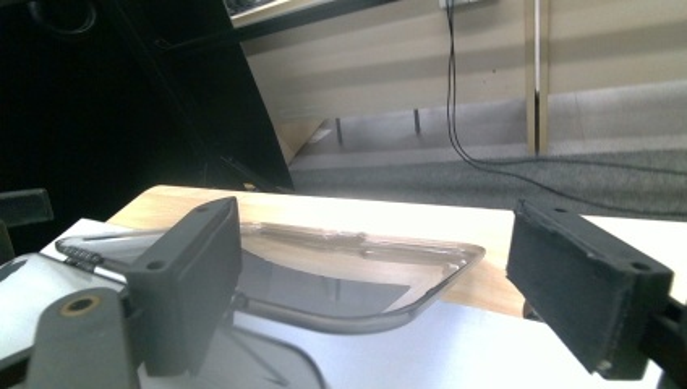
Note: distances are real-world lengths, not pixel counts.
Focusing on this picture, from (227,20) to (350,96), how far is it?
1.827 ft

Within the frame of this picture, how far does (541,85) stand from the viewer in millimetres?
1141

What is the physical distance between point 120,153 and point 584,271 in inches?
58.09

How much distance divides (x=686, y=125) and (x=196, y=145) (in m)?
1.747

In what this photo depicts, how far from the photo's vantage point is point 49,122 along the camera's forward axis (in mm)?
1085

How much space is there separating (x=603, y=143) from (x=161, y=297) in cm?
155.2

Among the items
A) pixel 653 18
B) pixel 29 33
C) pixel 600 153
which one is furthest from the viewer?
pixel 600 153

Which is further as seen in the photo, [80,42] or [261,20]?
[80,42]

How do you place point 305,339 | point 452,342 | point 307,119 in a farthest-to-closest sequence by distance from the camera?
point 307,119 → point 305,339 → point 452,342

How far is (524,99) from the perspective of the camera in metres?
1.199

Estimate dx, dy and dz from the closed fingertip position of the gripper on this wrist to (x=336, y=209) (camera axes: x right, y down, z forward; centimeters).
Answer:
(-1.5, 0.9, 22.7)

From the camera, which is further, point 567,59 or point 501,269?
point 567,59

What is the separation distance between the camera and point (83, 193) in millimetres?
1176

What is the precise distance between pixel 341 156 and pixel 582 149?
102.1 centimetres

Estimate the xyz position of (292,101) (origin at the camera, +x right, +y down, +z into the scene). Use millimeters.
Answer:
(-223, -410, 1561)

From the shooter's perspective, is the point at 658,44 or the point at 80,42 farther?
the point at 80,42

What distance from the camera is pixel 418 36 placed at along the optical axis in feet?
3.835

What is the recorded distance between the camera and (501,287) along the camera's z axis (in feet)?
0.708

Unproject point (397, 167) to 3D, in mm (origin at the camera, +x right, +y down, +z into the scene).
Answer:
(242, -115, 1554)

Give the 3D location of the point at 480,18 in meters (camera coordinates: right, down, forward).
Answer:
(0.417, -0.531, 1.061)

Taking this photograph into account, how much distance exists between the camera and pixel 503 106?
1.632 metres

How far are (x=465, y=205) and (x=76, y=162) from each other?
4.343 feet

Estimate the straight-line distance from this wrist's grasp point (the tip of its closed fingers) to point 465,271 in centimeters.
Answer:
14.6

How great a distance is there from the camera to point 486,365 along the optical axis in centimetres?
16.7

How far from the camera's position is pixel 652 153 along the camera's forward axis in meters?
1.146

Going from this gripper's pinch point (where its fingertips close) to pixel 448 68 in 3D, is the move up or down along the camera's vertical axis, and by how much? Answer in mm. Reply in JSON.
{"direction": "up", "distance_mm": 433}

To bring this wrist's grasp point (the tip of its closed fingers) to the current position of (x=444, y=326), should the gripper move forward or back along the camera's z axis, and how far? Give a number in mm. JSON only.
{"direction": "forward", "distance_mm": 77}
